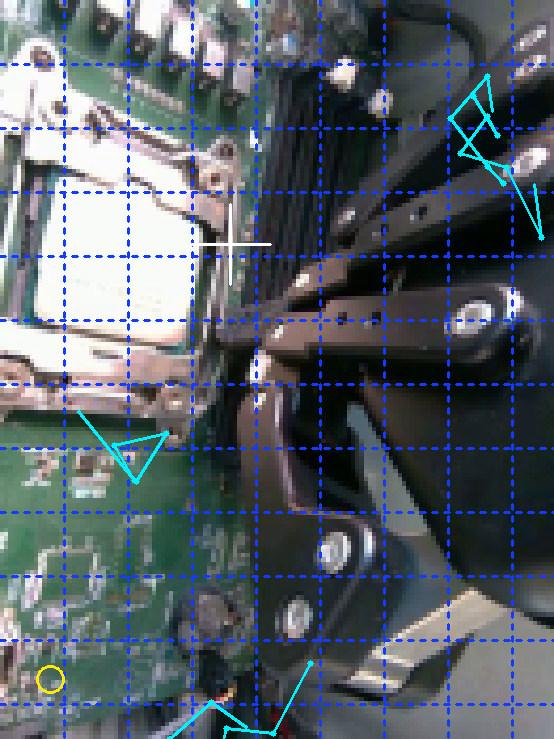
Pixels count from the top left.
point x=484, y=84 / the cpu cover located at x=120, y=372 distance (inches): 4.3
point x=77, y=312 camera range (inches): 4.8
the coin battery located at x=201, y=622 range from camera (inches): 6.3
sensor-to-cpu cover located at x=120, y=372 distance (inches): 5.2
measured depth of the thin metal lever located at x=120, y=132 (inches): 4.9
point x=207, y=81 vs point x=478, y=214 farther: point x=207, y=81
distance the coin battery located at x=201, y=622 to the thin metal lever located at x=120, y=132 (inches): 6.2
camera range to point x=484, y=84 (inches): 3.4
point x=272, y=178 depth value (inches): 6.2
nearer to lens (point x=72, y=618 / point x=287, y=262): point x=72, y=618
